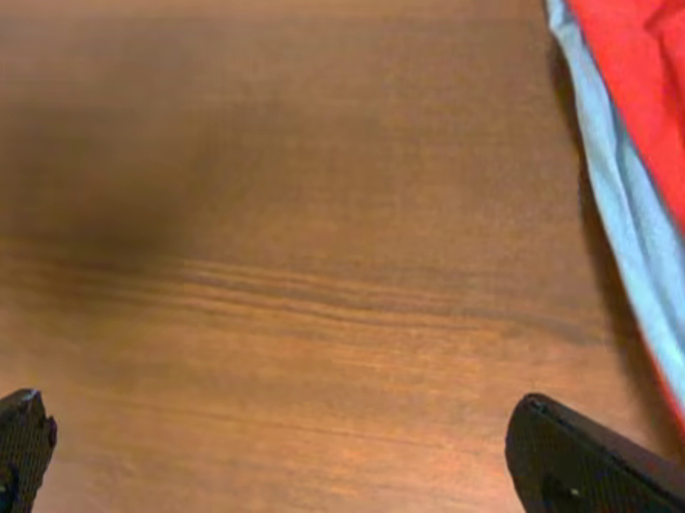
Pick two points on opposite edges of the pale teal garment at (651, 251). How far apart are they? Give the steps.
Actual size ≈ 4.6 cm
Opposite edges: (618, 264), (682, 240)
Size in the image = sqrt((682 - 618)^2 + (264 - 240)^2) = 68 px
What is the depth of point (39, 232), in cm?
38.3
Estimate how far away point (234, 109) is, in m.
0.414
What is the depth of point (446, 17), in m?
0.434
